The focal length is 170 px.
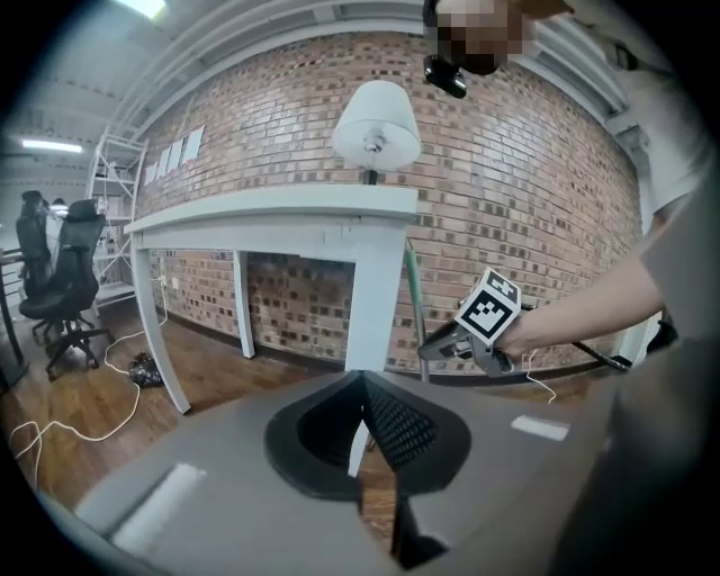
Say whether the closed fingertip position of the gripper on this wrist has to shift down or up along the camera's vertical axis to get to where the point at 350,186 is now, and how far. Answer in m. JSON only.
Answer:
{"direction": "up", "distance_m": 0.147}

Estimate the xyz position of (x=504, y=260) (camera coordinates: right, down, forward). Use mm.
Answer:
(728, -137, 696)

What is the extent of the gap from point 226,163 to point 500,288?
1.39 metres

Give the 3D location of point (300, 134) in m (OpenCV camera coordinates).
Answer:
(-0.307, -0.803, 0.682)

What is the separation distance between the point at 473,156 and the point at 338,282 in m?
0.92

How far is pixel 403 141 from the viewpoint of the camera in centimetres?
30.6

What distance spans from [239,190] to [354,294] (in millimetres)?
1067

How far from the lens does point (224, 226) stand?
202 millimetres

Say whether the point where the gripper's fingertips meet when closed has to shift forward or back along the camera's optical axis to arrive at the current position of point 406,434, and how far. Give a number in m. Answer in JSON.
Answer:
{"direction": "back", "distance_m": 0.047}

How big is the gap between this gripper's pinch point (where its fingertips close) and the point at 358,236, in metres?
0.13

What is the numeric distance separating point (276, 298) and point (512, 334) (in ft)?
3.14

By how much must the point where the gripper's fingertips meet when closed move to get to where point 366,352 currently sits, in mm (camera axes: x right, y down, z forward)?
(0, 28, 93)

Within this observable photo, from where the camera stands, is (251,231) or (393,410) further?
(251,231)

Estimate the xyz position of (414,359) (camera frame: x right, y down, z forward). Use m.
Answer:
(0.294, 0.386, 0.845)

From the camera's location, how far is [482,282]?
194 millimetres

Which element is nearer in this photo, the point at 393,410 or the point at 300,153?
the point at 393,410

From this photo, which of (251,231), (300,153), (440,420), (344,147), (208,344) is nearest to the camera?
(440,420)

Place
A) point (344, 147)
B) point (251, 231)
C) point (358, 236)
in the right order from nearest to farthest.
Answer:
1. point (358, 236)
2. point (251, 231)
3. point (344, 147)

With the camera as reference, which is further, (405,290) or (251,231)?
(405,290)

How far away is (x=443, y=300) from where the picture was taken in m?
0.77

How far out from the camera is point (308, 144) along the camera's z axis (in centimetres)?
69.1

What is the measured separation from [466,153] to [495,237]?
440 millimetres

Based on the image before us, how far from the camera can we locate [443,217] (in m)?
0.70

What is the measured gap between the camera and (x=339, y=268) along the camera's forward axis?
794mm

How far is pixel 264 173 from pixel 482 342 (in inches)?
43.82

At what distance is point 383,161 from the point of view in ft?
1.21

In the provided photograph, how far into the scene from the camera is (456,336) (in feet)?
0.79
